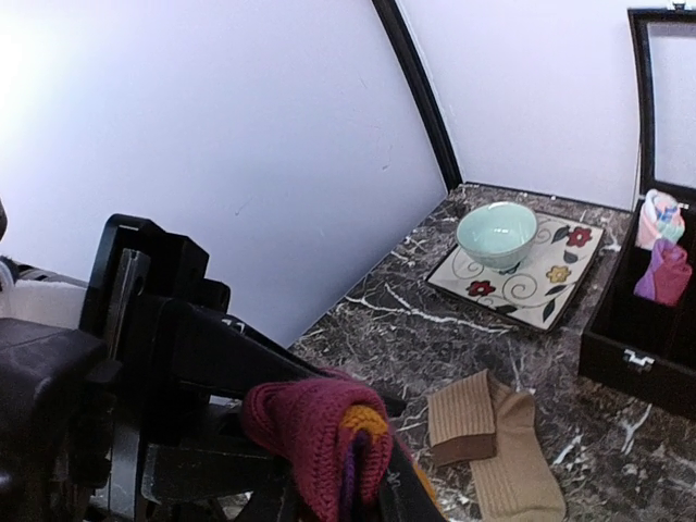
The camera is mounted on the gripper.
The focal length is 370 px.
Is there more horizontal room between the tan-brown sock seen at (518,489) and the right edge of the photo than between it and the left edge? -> No
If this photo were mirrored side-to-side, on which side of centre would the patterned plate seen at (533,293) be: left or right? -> Left
